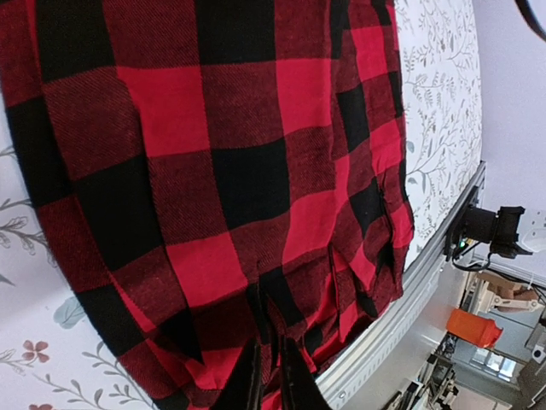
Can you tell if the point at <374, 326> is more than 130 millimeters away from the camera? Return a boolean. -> True
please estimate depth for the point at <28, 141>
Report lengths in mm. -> 77
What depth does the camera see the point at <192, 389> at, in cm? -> 14.1
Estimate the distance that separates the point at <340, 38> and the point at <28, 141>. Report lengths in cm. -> 16.4
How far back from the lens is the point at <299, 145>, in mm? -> 146
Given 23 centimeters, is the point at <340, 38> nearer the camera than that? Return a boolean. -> True
